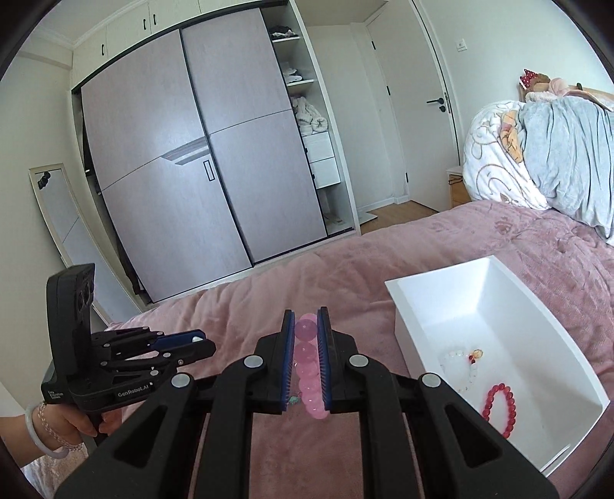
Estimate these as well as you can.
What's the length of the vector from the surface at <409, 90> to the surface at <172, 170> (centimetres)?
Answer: 201.7 centimetres
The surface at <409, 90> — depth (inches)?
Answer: 61.6 inches
